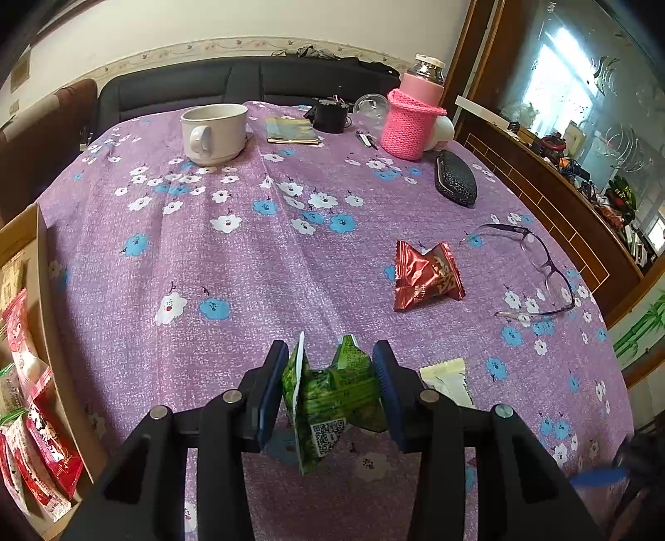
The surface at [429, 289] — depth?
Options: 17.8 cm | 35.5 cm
17.8 cm
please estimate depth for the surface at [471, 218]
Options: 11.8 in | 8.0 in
11.8 in
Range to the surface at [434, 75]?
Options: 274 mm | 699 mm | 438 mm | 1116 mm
274 mm
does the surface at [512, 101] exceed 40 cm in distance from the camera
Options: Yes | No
Yes
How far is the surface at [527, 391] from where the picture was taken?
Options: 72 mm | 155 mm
155 mm
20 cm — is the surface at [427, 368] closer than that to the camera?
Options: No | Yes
Yes
